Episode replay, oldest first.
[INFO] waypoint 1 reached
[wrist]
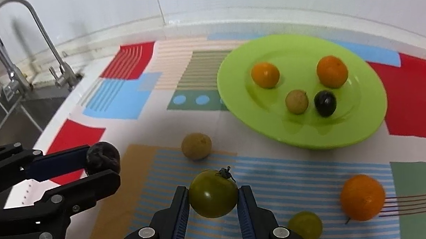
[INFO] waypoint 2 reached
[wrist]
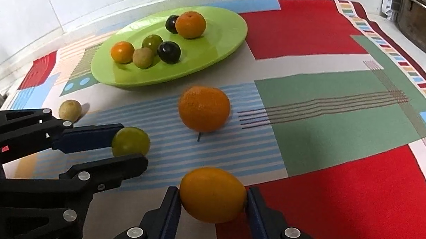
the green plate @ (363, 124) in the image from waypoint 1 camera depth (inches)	7.3
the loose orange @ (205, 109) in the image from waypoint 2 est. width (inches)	1.6
